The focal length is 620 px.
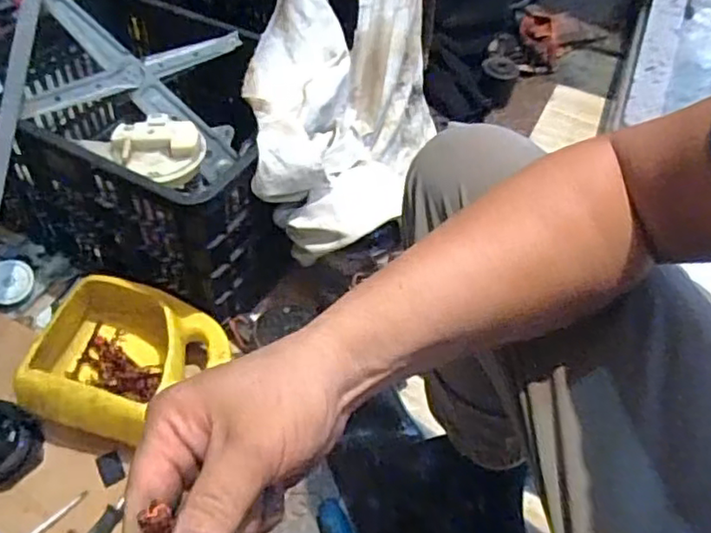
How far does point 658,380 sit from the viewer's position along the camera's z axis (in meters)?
0.42

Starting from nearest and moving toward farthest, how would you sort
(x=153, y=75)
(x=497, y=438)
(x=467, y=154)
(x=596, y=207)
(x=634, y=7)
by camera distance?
1. (x=596, y=207)
2. (x=467, y=154)
3. (x=497, y=438)
4. (x=153, y=75)
5. (x=634, y=7)

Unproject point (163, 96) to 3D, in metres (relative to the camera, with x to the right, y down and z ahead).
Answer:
(-0.271, -0.240, 0.847)

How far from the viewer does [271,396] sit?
282 mm

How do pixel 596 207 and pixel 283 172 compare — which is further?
pixel 283 172

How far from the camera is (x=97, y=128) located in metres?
1.13

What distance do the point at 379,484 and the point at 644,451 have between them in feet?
1.20

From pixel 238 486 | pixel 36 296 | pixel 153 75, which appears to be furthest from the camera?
pixel 36 296

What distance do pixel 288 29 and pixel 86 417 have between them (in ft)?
1.87

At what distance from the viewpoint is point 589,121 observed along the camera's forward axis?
1.33 metres

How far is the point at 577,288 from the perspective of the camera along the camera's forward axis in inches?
14.16

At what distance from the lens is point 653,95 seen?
1126mm

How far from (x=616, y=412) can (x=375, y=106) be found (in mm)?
670

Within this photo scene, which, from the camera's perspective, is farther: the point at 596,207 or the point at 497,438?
the point at 497,438

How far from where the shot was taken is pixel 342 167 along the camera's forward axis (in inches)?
32.57

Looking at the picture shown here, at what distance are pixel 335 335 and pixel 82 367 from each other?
0.62 m

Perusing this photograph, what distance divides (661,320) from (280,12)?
0.66 metres

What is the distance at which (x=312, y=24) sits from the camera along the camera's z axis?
0.88m

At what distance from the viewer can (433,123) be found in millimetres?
1168

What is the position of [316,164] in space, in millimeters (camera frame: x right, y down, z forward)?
(-49, -127, 750)

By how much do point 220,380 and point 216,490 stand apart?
4.7 cm

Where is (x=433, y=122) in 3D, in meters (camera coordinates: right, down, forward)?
(0.148, -0.278, 1.171)

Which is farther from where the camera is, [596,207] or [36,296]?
[36,296]
